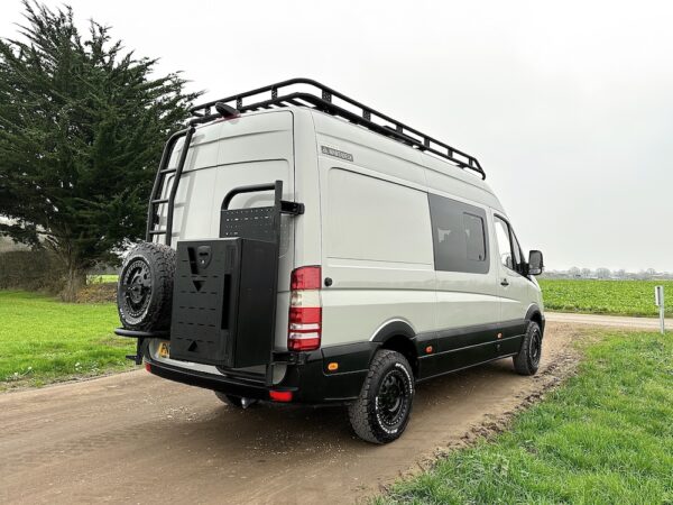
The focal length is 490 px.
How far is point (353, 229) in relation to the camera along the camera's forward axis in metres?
3.88

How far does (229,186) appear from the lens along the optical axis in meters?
3.97

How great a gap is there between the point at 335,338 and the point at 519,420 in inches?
85.1

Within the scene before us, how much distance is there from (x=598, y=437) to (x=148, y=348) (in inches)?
152

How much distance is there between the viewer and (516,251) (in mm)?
6750

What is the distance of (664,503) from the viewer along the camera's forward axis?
116 inches

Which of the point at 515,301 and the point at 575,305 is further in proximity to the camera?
the point at 575,305

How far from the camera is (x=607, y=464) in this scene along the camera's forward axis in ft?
11.4

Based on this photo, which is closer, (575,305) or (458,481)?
(458,481)

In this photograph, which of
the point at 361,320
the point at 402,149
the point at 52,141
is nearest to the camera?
the point at 361,320

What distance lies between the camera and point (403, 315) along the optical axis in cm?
429

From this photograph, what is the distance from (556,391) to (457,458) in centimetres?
268

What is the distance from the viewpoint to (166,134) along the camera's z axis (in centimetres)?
1881

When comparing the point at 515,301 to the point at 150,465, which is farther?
the point at 515,301

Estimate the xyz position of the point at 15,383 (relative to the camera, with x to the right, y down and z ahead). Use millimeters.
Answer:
(-4093, 1664, 6227)

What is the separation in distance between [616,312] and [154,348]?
19.3 m

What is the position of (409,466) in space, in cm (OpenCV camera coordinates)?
(55, 159, 363)

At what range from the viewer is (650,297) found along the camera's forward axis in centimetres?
2964

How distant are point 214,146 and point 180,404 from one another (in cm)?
285

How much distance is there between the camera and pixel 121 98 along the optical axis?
1828 centimetres

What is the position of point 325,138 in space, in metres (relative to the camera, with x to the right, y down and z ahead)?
(-0.08, -0.88, 3.79)

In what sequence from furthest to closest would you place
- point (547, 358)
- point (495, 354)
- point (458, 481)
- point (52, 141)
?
1. point (52, 141)
2. point (547, 358)
3. point (495, 354)
4. point (458, 481)

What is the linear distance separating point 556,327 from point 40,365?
12.4 meters
